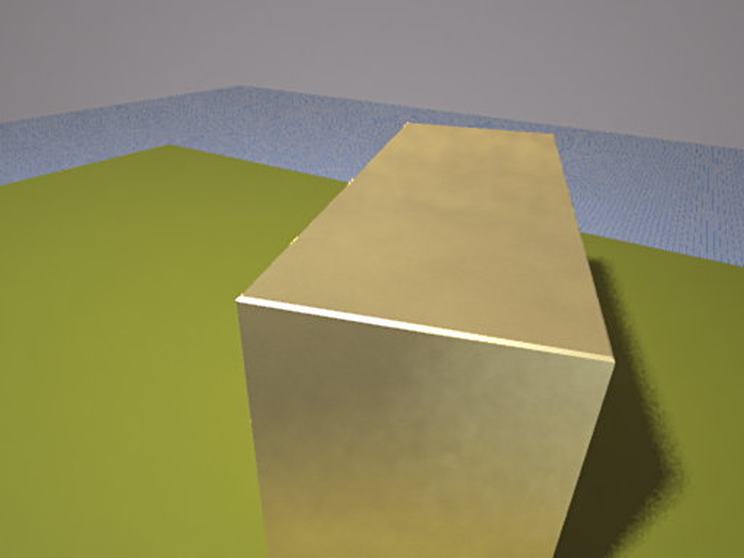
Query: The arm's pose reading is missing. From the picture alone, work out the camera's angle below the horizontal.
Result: ~29°.
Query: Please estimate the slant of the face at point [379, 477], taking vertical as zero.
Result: ~0°.
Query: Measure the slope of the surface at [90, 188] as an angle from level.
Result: ~0°.
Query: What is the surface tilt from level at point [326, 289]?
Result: ~0°.
